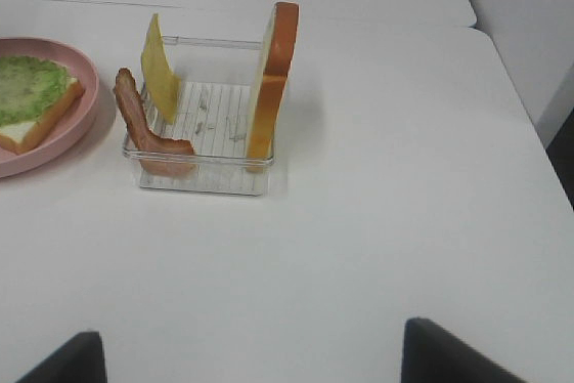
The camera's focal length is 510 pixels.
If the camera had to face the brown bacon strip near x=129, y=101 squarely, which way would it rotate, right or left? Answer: left
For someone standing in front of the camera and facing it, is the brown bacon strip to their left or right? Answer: right
